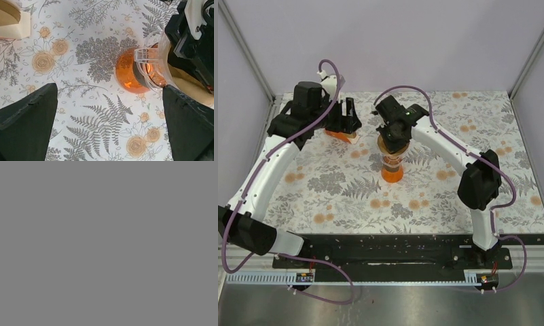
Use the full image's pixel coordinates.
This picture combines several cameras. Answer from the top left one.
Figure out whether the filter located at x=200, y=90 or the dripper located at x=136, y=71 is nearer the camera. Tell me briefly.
The filter, it seems.
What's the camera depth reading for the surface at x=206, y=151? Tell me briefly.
83 millimetres.
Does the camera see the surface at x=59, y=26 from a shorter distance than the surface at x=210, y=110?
No
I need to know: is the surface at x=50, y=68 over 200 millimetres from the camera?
Yes
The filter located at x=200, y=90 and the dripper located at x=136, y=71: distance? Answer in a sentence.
That's roughly 134 millimetres.
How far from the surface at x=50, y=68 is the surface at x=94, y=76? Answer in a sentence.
That's roughly 81 millimetres.
